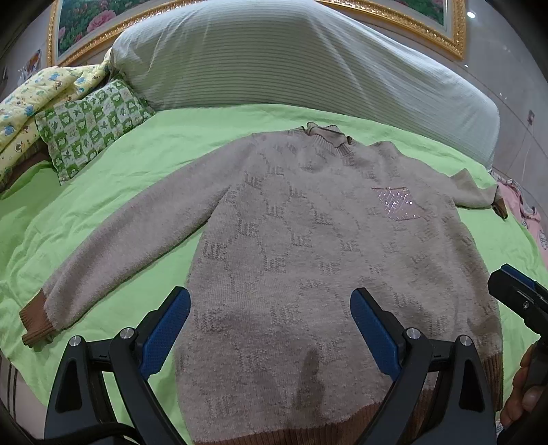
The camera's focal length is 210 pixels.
**In terms of distance to the camera, which is greater: the small beige knit sweater at pixel (308, 246) or point (250, 359)?**
small beige knit sweater at pixel (308, 246)

**Locate the green sheet with one point.**
(103, 212)

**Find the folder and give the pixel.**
not in the image

